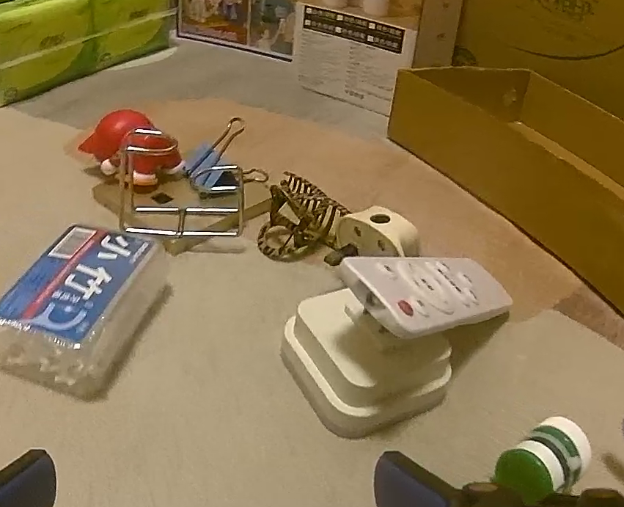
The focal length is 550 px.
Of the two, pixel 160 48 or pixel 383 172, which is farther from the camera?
pixel 160 48

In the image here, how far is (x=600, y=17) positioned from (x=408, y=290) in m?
0.47

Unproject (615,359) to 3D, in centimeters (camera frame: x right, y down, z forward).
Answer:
(18.4, 5.6, 28.7)

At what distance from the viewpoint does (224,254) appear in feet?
1.00

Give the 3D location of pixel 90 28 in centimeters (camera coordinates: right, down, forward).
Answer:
(-22.2, -24.6, 51.1)

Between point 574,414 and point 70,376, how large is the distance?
0.24 meters

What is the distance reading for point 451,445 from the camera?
221 mm

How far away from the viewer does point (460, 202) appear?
401 millimetres

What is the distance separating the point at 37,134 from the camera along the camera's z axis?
0.41m

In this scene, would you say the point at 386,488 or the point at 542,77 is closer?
the point at 386,488

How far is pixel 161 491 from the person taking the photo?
7.15 inches

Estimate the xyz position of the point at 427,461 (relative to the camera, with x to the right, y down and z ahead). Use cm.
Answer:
(5.0, 8.4, 21.3)

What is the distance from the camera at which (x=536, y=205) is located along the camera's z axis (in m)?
0.36

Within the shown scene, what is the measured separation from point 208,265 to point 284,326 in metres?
0.06

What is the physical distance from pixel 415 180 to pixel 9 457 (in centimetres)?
33.8

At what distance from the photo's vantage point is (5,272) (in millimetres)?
266

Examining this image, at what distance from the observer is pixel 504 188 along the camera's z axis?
0.39 meters

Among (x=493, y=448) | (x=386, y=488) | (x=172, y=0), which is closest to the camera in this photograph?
(x=386, y=488)

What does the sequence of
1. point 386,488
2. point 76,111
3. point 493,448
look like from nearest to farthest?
point 386,488, point 493,448, point 76,111

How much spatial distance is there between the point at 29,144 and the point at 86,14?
0.631 ft

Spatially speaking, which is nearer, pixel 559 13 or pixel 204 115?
pixel 204 115

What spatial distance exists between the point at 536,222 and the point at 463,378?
16.5 cm

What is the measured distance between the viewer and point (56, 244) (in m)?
0.24
